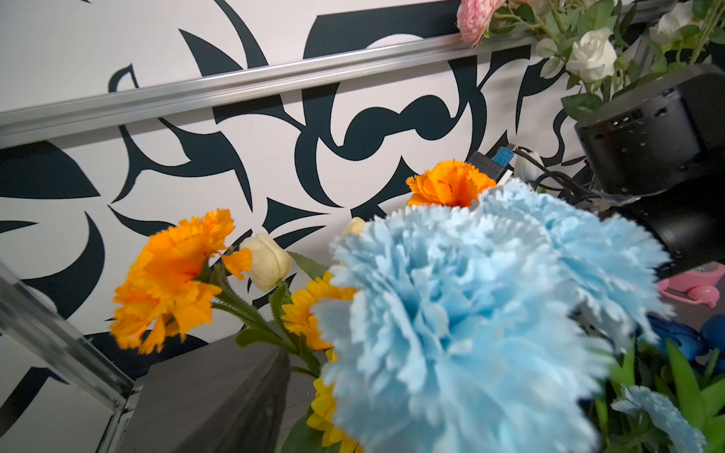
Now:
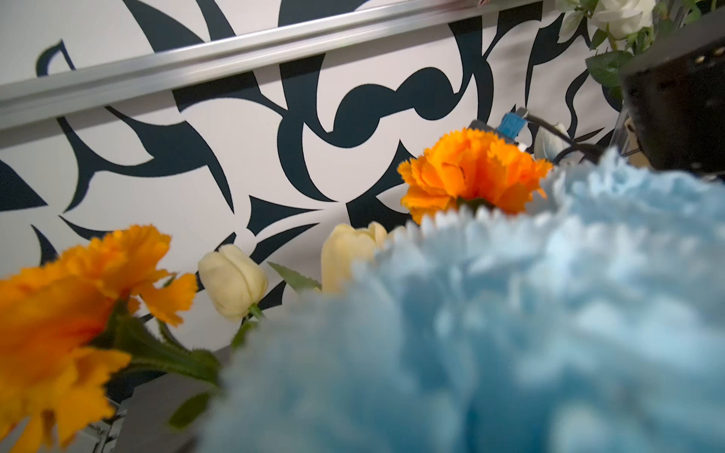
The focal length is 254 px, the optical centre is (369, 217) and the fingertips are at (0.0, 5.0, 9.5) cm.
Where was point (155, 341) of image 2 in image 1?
[227, 288]
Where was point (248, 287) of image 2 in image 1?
[278, 265]
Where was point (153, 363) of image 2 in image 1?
[222, 303]
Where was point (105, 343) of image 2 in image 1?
[205, 280]
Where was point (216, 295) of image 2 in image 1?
[254, 269]
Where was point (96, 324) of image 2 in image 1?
[196, 270]
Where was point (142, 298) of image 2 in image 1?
[222, 257]
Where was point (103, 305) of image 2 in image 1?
[201, 258]
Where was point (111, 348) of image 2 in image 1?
[209, 283]
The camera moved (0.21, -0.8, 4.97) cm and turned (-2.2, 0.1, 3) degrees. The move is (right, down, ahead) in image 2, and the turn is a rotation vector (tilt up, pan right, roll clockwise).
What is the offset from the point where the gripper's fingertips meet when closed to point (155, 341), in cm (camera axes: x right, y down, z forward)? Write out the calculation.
Match in image 1: (227, 288)
Lens distortion: small
Without the rotation = (227, 288) rotated by (2.2, -0.1, -3) degrees = (232, 285)
Disparity in x = 232 - 155 = 77 px
Pixels from centre = 232 - 369 = -137 px
Depth = (focal length · move right - pixels from centre · move ahead) / disparity = (254 · 0.21 - (-137) · 4.97) / 77 = (53.34 - (-680.89)) / 77 = 734.23 / 77 = 9.5 cm
Right of the camera ≈ -8.1 cm
Down from the camera ≈ 4.4 cm
Offset = (right, down, depth) - fingertips = (-8.1, 4.4, 9.5) - (0.0, 5.0, 9.5) = (-8.1, -0.6, 0.0) cm
Between the fingers? no
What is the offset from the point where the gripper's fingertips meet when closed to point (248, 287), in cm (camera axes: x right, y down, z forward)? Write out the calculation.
Match in image 1: (278, 265)
Lens distortion: small
Without the rotation = (278, 265) rotated by (2.2, -0.1, -3) degrees = (280, 260)
Disparity in x = 280 - 248 = 32 px
Pixels from centre = 280 - 369 = -89 px
Depth = (focal length · move right - pixels from centre · move ahead) / disparity = (254 · 0.21 - (-89) · 4.97) / 32 = (53.34 - (-442.33)) / 32 = 495.67 / 32 = 15.5 cm
Right of the camera ≈ -7.4 cm
Down from the camera ≈ 4.0 cm
Offset = (right, down, depth) - fingertips = (-7.4, 4.0, 15.5) - (0.0, 5.0, 9.5) = (-7.4, -1.0, 6.0) cm
Between the fingers? no
